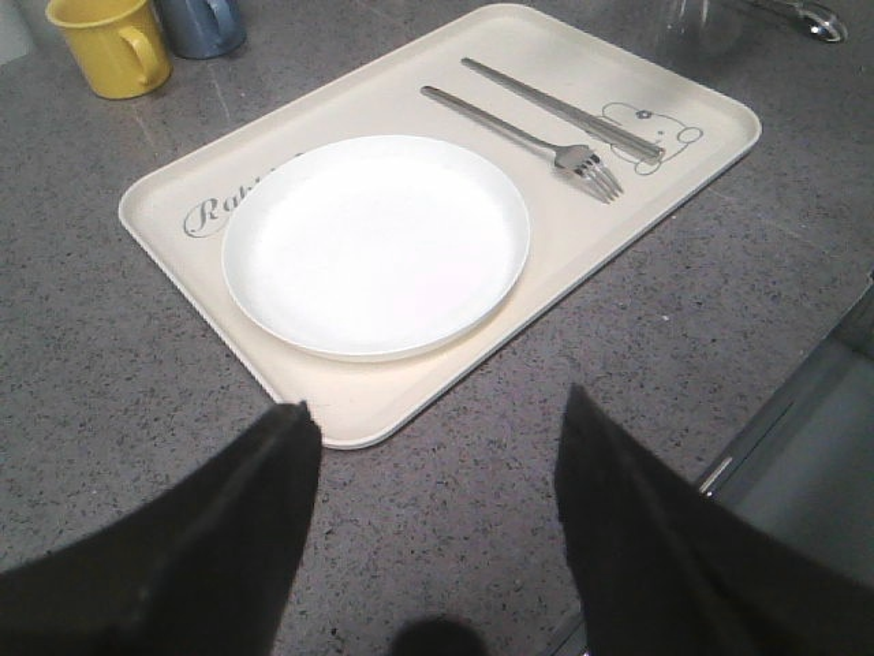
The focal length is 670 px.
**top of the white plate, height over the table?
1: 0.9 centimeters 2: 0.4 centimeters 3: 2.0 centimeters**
3

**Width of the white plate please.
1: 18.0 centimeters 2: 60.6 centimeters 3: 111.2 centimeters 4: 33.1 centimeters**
1

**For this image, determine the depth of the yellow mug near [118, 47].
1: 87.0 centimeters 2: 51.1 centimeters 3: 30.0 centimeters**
2

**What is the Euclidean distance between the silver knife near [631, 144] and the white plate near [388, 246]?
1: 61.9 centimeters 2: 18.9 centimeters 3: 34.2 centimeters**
2

